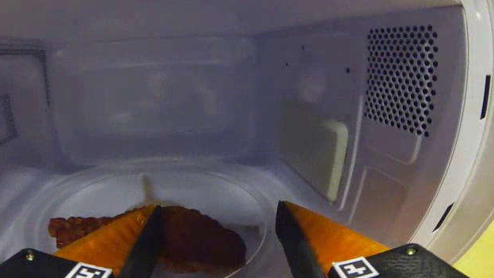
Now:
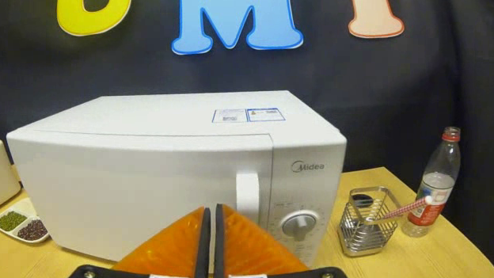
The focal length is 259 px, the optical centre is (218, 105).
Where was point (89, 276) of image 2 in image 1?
on the gripper
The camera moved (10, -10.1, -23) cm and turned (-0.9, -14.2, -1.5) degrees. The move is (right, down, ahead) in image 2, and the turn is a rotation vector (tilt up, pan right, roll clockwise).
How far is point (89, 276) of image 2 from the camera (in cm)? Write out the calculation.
In image 1: it moves with the camera, so can't triangulate
Estimated depth ≈ 6.2 cm
